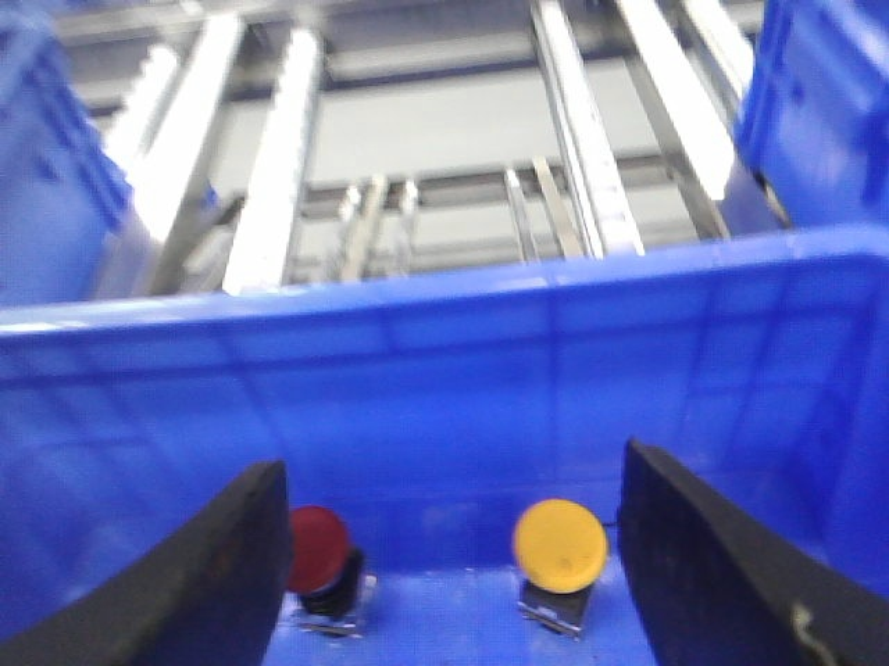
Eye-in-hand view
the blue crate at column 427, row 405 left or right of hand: Left.
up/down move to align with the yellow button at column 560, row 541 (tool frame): Down 12 cm.
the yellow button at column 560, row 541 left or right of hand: Right.
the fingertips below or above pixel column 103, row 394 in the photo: Below.
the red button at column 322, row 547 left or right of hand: Left.
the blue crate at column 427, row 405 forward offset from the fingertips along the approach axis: 20 cm.
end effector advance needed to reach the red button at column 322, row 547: 15 cm.
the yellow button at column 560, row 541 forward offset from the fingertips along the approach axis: 14 cm.
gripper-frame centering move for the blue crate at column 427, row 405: Left 1 cm, then down 8 cm.
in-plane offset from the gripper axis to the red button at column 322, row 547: Left 6 cm, then down 13 cm.
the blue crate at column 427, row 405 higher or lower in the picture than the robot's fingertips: Higher.
